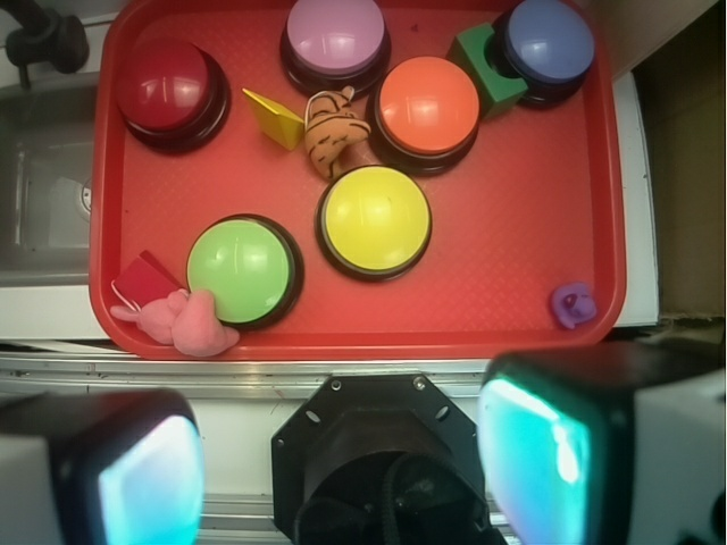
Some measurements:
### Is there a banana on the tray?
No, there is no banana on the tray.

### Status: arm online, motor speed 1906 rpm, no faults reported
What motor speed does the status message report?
1906 rpm

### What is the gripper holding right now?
Nothing

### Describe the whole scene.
A red tray holds several round push buttons in different colours, along with some small toys and blocks. Part of a grey sink is visible to the left of the tray. Dark parts of the robot's gripper, with a bluish-green glow, show along the bottom of the view.

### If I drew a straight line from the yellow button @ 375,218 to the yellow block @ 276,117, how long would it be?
9.1cm

